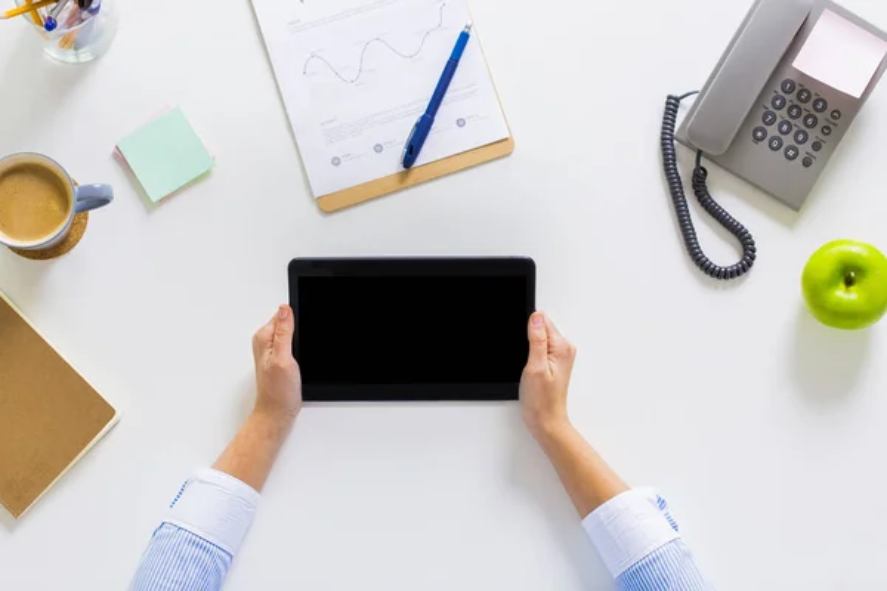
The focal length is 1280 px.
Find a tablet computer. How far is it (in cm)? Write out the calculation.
Location: (411, 327)
Opposite edges: (296, 327), (524, 327)
Size in pixels = 524 - 296 = 228 px
Physical size ≈ 22.8 cm
Depth = focal length × physical size / size in pixels = 1280 × 22.8 / 228 = 128.0 cm
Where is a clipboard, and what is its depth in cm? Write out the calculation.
Location: (414, 176)
Opposite edges: (318, 206), (513, 144)
Size in pixels = √((513 - 318)² + (206 - 144)²) = 205 px
Physical size ≈ 20.8 cm
Depth = focal length × physical size / size in pixels = 1280 × 20.8 / 205 = 129.9 cm
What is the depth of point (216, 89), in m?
1.293
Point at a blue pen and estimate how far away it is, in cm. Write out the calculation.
Location: (435, 102)
Opposite edges: (404, 167), (470, 24)
Size in pixels = √((470 - 404)² + (167 - 24)²) = 157 px
Physical size ≈ 15.9 cm
Depth = focal length × physical size / size in pixels = 1280 × 15.9 / 157 = 129.6 cm
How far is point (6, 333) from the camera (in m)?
1.279
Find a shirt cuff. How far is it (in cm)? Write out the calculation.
Location: (629, 529)
Opposite edges: (597, 548), (660, 510)
Size in pixels = √((660 - 597)² + (548 - 510)²) = 74 px
Physical size ≈ 7.2 cm
Depth = focal length × physical size / size in pixels = 1280 × 7.2 / 74 = 124.5 cm
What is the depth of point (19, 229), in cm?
124.8
